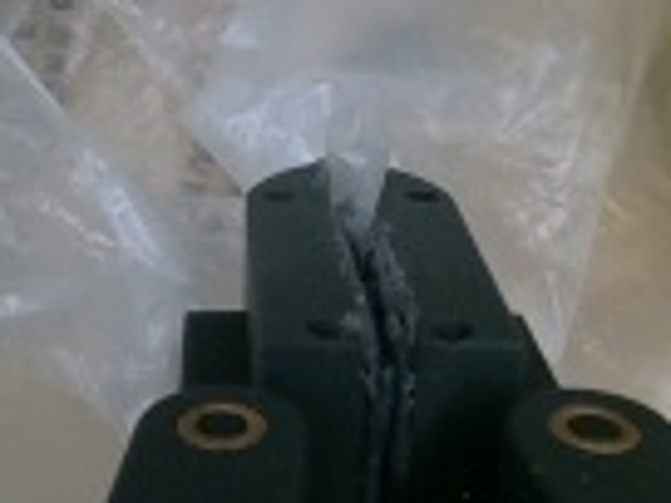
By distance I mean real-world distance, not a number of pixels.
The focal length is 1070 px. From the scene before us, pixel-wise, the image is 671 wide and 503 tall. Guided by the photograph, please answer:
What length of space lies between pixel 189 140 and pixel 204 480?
73 millimetres

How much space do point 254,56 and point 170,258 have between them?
0.028 meters

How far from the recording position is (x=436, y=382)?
0.082m

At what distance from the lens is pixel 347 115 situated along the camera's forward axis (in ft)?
0.423

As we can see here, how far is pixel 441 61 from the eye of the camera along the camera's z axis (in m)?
0.134

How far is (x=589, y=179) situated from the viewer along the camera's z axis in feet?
0.444

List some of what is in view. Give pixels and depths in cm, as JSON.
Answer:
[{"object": "bag", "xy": [362, 125], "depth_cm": 12.8}]

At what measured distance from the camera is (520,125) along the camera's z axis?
0.441 feet

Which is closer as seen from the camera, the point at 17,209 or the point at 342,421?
the point at 342,421

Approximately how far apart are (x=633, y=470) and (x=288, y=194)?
0.052 metres

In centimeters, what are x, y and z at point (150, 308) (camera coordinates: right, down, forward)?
(-2.2, 0.7, 12.5)

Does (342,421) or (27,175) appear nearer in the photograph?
(342,421)

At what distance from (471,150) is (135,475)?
0.075m

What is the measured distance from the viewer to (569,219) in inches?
5.23

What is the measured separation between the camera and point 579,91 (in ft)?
0.453

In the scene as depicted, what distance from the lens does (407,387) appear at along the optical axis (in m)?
0.082

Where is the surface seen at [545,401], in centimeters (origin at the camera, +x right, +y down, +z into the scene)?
(1.5, 1.1, 7.9)
